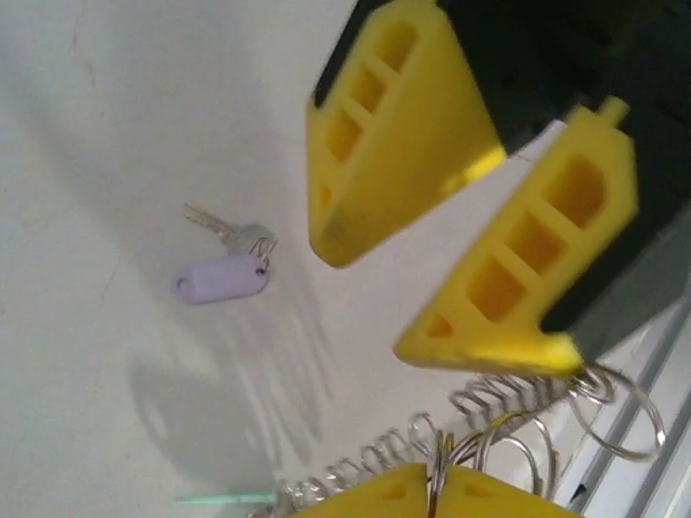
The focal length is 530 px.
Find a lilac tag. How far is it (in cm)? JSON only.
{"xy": [229, 277], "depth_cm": 27.9}
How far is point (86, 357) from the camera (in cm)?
26.2
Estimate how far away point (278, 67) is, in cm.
32.1
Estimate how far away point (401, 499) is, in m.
0.078
